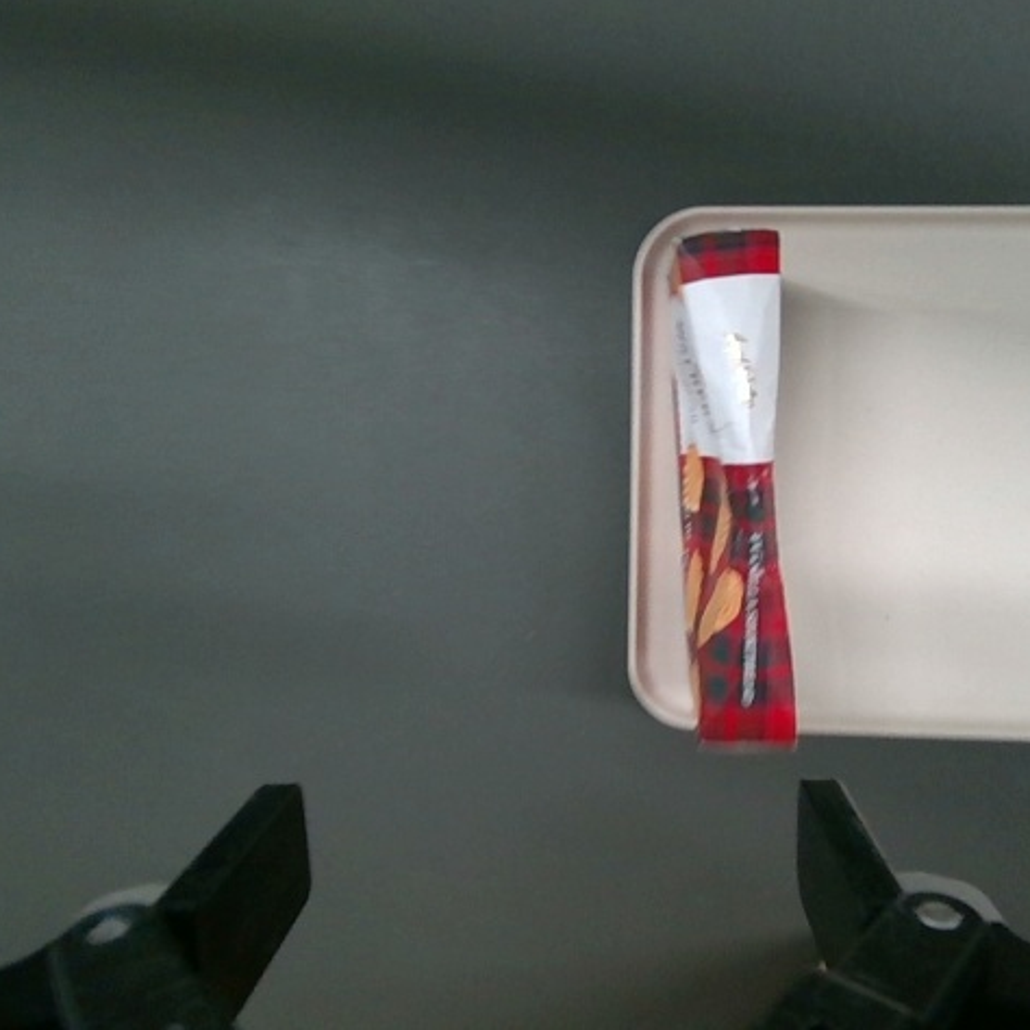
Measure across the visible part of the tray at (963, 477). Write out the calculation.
Physical size ≈ 26.6 cm
Endpoints: (963, 209), (963, 735)
Size in pixels = 735 - 209 = 526 px
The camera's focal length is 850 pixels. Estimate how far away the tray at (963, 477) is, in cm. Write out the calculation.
Distance = focal length * physical size / size in pixels = 850 * 26.6 / 526 = 43.0 cm
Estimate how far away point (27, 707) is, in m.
0.486
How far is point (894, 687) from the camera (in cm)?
44.0
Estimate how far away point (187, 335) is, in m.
0.451
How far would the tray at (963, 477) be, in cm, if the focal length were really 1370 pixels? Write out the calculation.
Distance = focal length * physical size / size in pixels = 1370 * 26.6 / 526 = 69.3 cm
